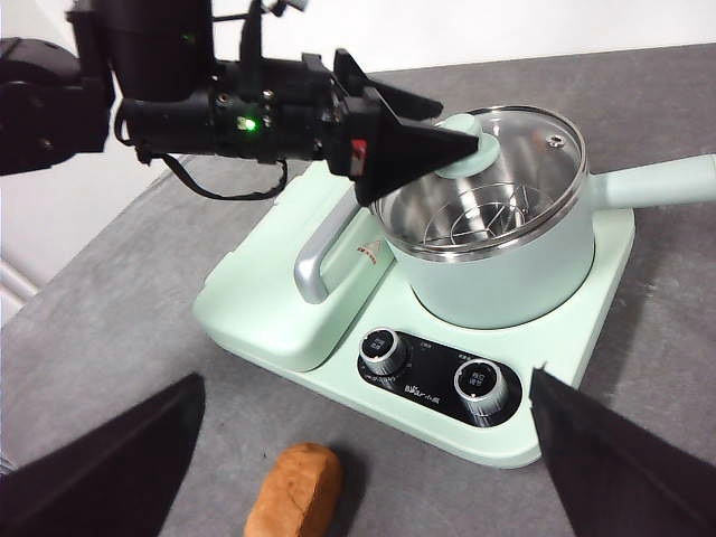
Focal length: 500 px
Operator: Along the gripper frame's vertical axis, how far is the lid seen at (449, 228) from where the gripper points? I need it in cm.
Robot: 4.2 centimeters down
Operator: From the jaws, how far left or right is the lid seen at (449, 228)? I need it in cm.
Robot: 6.4 centimeters to the right
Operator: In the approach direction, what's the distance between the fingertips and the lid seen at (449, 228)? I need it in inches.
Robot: 10.7 inches
